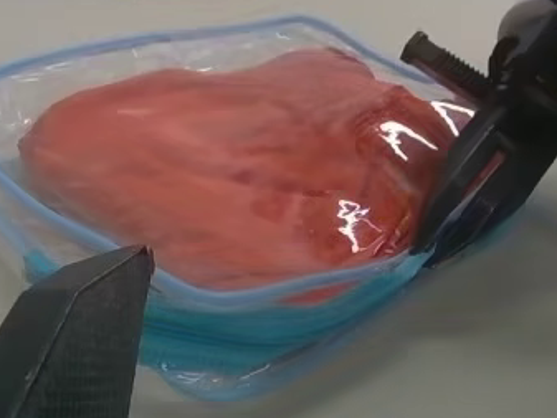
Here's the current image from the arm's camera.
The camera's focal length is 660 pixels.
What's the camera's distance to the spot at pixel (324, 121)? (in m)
Around 0.266 m.
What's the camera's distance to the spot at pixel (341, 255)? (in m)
Around 0.217 m.
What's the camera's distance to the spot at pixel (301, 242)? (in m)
Around 0.218 m.
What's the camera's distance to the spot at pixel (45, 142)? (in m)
Around 0.245 m.
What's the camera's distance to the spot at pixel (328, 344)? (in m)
Around 0.222 m.
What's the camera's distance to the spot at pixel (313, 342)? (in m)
Around 0.216 m.
